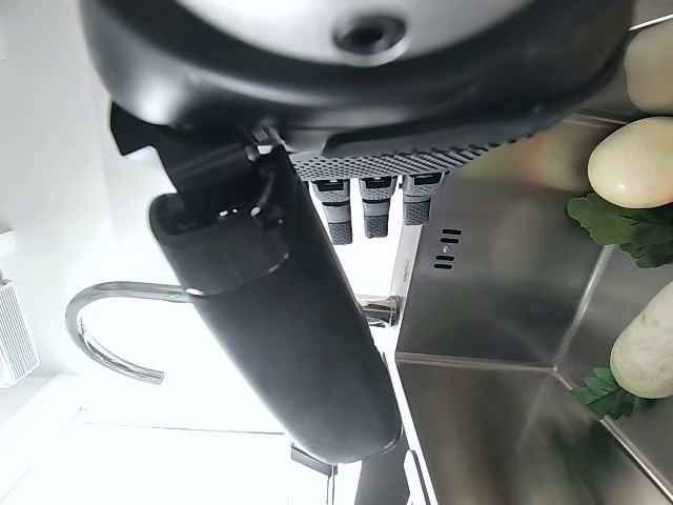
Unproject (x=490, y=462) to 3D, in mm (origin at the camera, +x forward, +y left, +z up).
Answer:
(311, -150, -195)

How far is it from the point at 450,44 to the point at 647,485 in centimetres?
42.2

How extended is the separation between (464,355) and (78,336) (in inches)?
19.64

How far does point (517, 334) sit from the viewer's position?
42.8 cm

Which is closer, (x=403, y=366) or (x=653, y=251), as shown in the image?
(x=653, y=251)

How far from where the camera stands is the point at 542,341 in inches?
17.03

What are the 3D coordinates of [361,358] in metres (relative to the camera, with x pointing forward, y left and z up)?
(0.073, -0.006, -0.022)

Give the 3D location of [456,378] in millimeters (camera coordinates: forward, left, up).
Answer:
(419, -159, -152)

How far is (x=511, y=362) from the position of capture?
445mm

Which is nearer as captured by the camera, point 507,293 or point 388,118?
point 388,118

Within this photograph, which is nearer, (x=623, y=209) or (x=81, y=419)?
(x=623, y=209)

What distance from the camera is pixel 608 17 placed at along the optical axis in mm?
46

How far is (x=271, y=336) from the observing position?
0.211ft

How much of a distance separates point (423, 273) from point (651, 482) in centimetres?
28.2

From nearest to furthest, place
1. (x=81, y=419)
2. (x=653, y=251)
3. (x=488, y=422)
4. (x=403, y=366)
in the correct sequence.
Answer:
(x=653, y=251), (x=488, y=422), (x=403, y=366), (x=81, y=419)

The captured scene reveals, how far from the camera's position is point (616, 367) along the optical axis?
0.285 meters

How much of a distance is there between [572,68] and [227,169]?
58 mm

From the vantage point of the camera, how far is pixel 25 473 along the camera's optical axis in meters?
1.507

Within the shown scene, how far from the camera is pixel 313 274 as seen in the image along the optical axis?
63 mm

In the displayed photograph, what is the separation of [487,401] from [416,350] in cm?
10.0

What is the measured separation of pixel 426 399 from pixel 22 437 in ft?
7.187

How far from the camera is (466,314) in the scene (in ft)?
1.364

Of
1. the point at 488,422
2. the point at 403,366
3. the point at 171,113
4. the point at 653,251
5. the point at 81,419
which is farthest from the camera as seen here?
the point at 81,419
